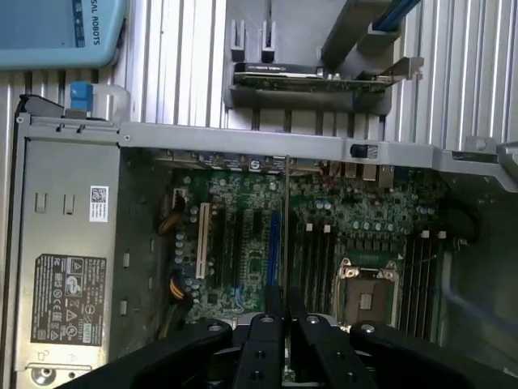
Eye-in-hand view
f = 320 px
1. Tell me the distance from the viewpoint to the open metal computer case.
0.377 m
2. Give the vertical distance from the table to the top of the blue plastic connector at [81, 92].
0.162 m
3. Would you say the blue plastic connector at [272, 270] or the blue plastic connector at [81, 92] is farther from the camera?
The blue plastic connector at [272, 270]
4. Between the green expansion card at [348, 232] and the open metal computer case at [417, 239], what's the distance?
0.083 m
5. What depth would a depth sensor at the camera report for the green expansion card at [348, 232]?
0.379 m
